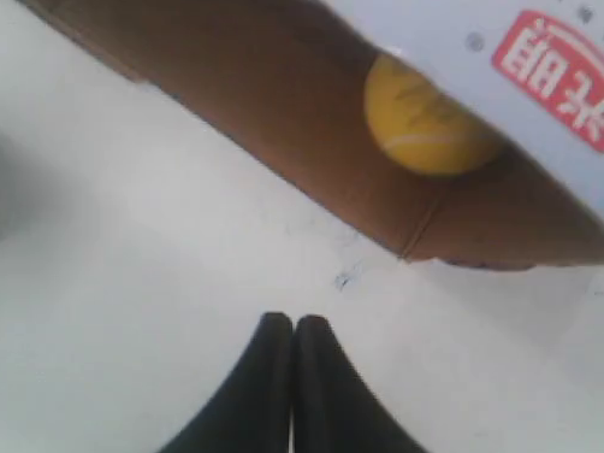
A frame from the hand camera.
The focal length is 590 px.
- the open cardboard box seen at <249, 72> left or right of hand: left
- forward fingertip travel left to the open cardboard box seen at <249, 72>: 0.134 metres
